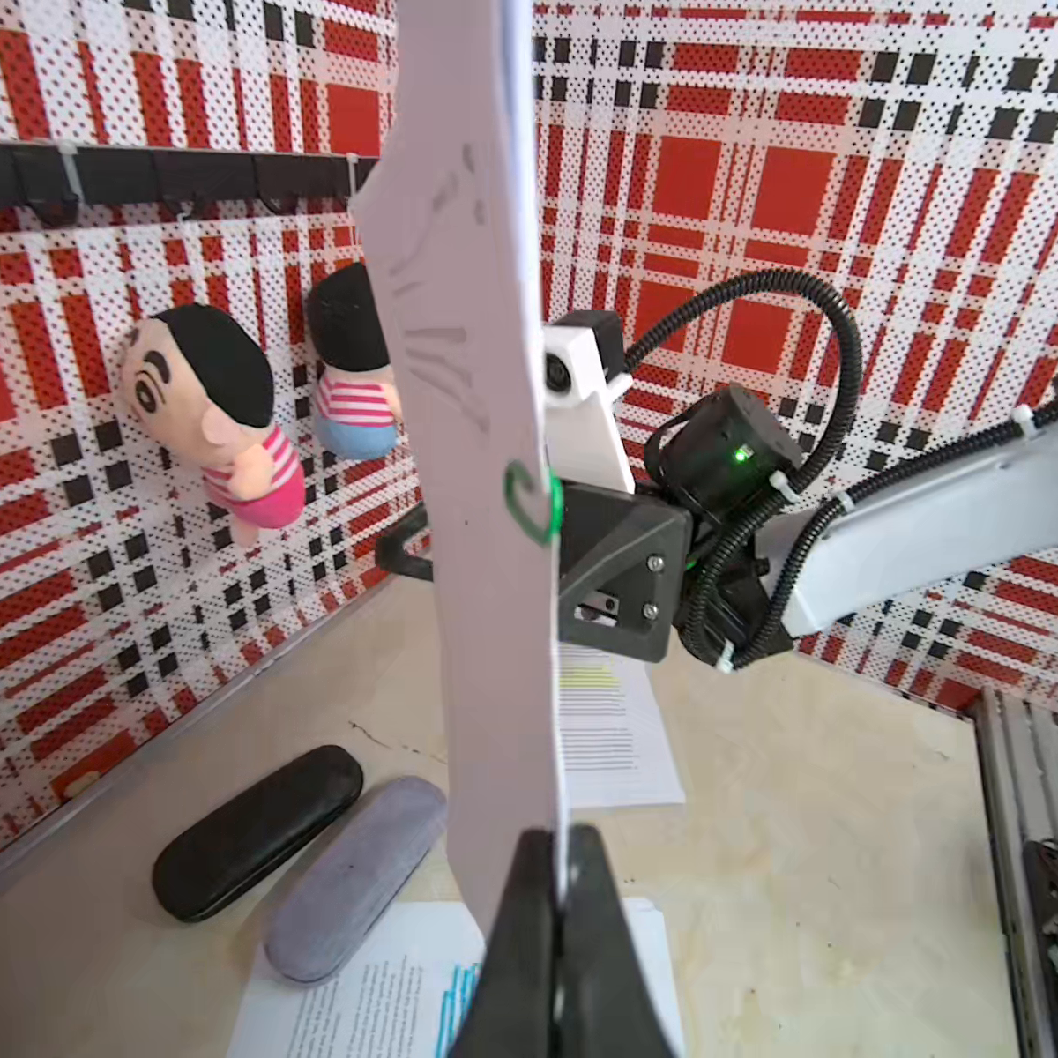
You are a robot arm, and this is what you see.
From the gripper camera's point of view, where exactly is the green paperclip? Please answer with x, y, z in millimetres using the axes x right, y down, z forward.
(-2, 1, 82)
